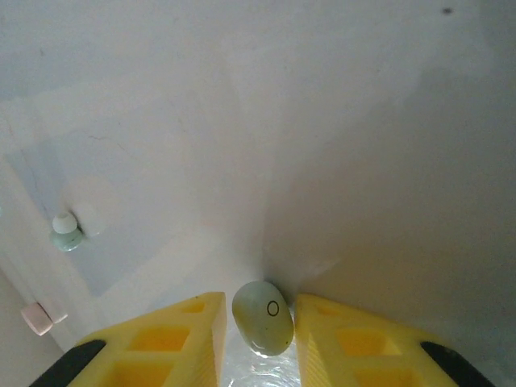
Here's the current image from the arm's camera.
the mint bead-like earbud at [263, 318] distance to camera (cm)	8.6
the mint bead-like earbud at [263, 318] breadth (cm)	1.5
